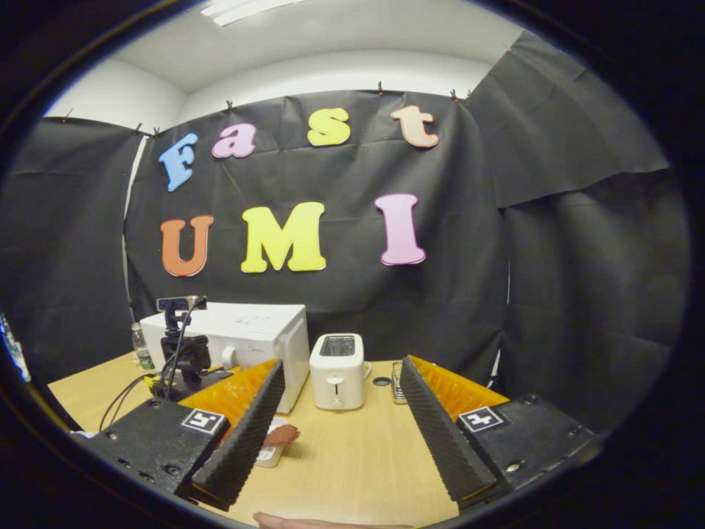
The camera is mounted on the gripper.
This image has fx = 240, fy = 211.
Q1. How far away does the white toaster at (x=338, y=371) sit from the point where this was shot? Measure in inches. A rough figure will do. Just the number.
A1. 18

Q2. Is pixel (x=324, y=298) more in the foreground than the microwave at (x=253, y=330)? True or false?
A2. False.

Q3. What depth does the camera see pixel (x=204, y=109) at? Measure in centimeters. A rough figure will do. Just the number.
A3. 87

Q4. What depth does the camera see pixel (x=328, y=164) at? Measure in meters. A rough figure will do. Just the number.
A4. 0.88

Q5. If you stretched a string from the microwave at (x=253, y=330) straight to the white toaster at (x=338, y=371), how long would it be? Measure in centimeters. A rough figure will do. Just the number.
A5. 21

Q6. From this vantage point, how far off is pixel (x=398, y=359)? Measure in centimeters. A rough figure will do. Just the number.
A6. 85

